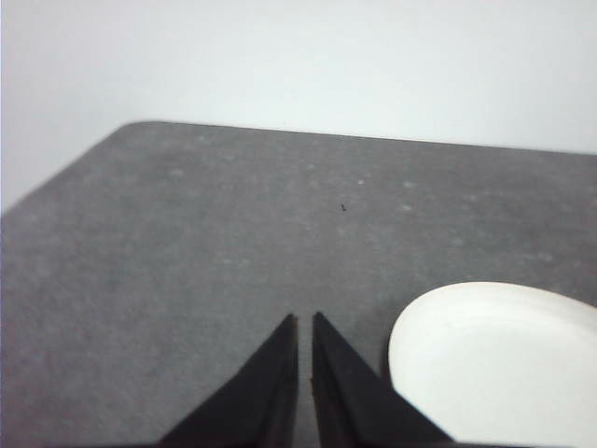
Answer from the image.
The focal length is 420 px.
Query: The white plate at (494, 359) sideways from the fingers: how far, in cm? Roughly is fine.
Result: For the white plate at (494, 359): 13cm right.
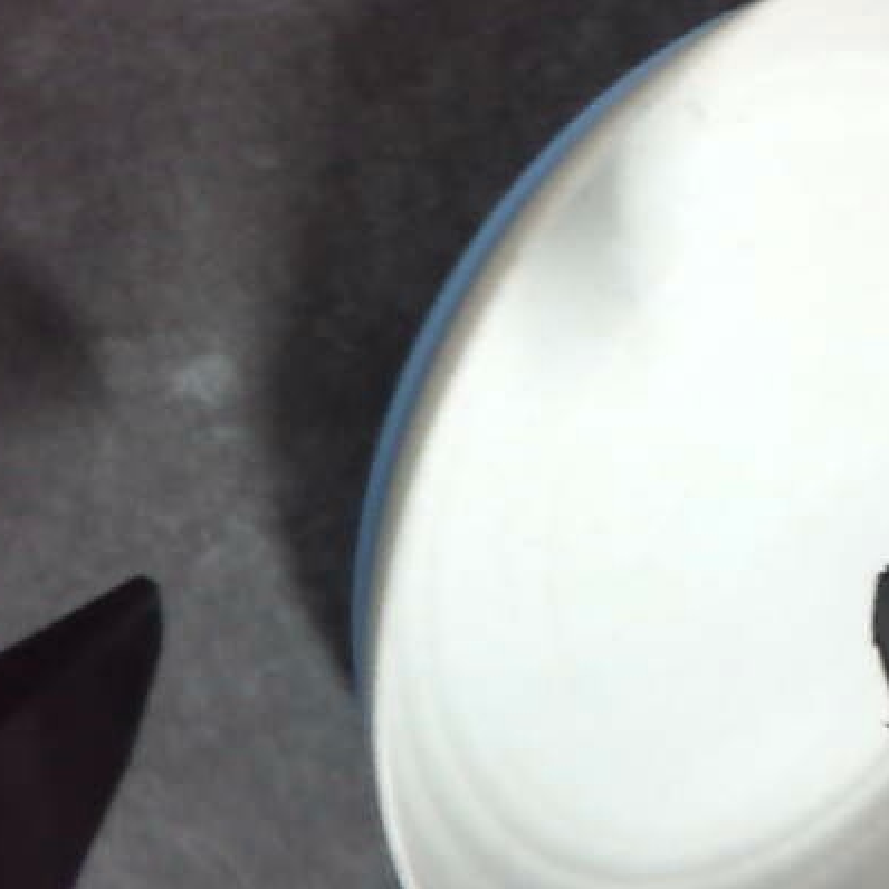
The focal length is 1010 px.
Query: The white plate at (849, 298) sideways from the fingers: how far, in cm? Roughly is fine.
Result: For the white plate at (849, 298): 7cm right.
